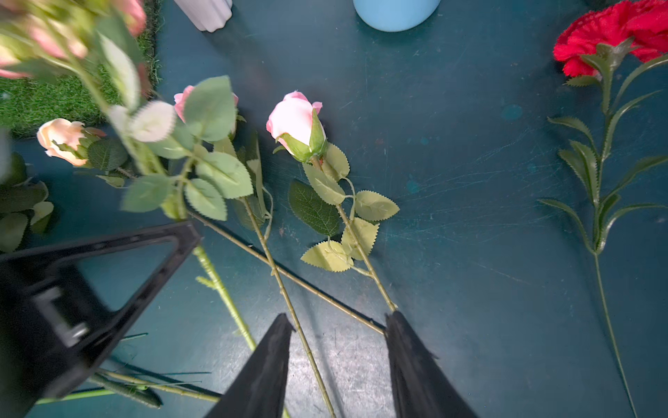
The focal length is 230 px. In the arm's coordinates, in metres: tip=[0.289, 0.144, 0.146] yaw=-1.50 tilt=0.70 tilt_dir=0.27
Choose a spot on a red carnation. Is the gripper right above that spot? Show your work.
Red carnation: at (576, 45)
Where the gripper would land: (358, 286)
Gap right in the image ≈ 0.194 m
Gap up in the image ≈ 0.195 m
Image right, in the arm's axes = (cos(yaw), sin(yaw)) = (cos(-1.50), sin(-1.50)) = (0.071, -0.997)
Image up, in the arm's axes = (-sin(yaw), cos(yaw)) = (0.997, 0.071)
Move = gap right × image right + gap up × image up = 0.194 × (0.071, -0.997) + 0.195 × (0.997, 0.071) = (0.208, -0.180) m
New position = tip + move = (0.289, 0.144) + (0.208, -0.180) = (0.497, -0.036) m
Length of the move = √(0.208² + (-0.180)²) = 0.275 m
Lined up (within 0.02 m)? 0.275 ≥ 0.02, so no
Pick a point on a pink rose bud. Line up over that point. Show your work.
Pink rose bud: at (59, 132)
Where the gripper would land: (358, 286)
Gap right in the image ≈ -0.338 m
Gap up in the image ≈ 0.150 m
Image right, in the arm's axes = (cos(yaw), sin(yaw)) = (cos(-1.50), sin(-1.50)) = (0.071, -0.997)
Image up, in the arm's axes = (-sin(yaw), cos(yaw)) = (0.997, 0.071)
Move = gap right × image right + gap up × image up = -0.338 × (0.071, -0.997) + 0.150 × (0.997, 0.071) = (0.126, 0.348) m
New position = tip + move = (0.289, 0.144) + (0.126, 0.348) = (0.415, 0.492) m
Length of the move = √(0.126² + 0.348²) = 0.370 m
Lined up already (within 0.02 m)? 0.370 ≥ 0.02, so no
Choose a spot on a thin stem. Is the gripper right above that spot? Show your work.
Thin stem: at (221, 231)
Where the gripper would land: (358, 286)
Gap right in the image ≈ -0.149 m
Gap up in the image ≈ 0.050 m
Image right, in the arm's axes = (cos(yaw), sin(yaw)) = (cos(-1.50), sin(-1.50)) = (0.071, -0.997)
Image up, in the arm's axes = (-sin(yaw), cos(yaw)) = (0.997, 0.071)
Move = gap right × image right + gap up × image up = -0.149 × (0.071, -0.997) + 0.050 × (0.997, 0.071) = (0.039, 0.152) m
New position = tip + move = (0.289, 0.144) + (0.039, 0.152) = (0.328, 0.296) m
Length of the move = √(0.039² + 0.152²) = 0.157 m
Lined up (within 0.02 m)? 0.157 ≥ 0.02, so no
